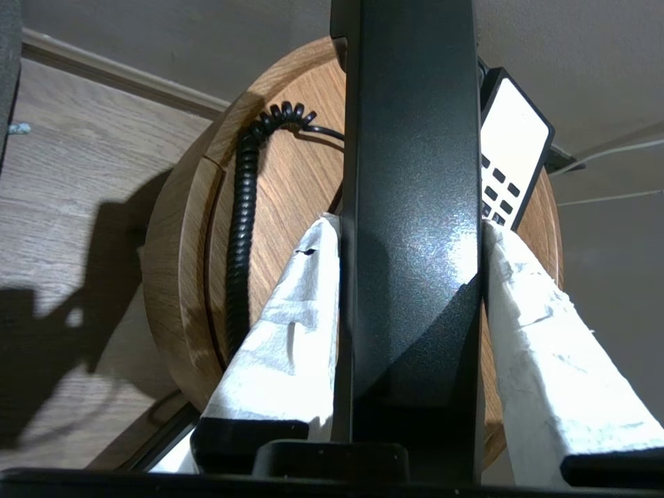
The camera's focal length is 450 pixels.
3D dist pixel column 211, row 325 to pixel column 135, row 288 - 56.8 cm
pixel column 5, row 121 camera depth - 59.9 cm
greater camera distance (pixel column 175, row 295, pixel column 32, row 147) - pixel column 32, row 147
